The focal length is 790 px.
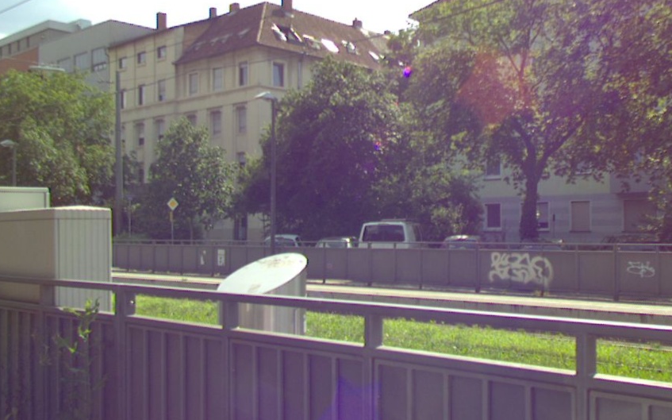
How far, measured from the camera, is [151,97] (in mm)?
68403

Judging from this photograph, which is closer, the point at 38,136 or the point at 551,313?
the point at 551,313

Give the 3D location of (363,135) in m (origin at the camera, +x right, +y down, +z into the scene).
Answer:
(1.17, -3.06, 33.61)

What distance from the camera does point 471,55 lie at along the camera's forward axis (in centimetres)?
2688

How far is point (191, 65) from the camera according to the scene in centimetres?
6538

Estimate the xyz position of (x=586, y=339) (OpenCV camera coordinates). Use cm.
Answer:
(350, 176, 1106)

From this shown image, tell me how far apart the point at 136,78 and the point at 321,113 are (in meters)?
40.5

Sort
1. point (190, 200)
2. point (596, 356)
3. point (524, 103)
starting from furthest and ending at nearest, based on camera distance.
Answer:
point (190, 200), point (524, 103), point (596, 356)

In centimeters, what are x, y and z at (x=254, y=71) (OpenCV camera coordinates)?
(-613, -1015, 5977)

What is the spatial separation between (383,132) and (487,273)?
18.2 metres

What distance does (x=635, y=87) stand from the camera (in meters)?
27.1

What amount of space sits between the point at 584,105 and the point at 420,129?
711cm

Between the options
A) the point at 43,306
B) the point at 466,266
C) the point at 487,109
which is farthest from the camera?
the point at 487,109

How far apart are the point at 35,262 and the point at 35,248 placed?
70 mm

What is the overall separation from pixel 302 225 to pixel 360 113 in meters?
6.40

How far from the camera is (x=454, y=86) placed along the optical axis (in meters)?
30.4

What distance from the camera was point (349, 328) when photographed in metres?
12.0

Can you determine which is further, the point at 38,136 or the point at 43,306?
the point at 38,136

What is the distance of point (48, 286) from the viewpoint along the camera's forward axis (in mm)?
3812

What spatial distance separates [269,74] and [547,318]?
2000 inches

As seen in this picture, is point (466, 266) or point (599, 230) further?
point (599, 230)

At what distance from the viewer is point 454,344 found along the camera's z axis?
10.3 metres

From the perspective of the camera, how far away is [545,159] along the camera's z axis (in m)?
28.9
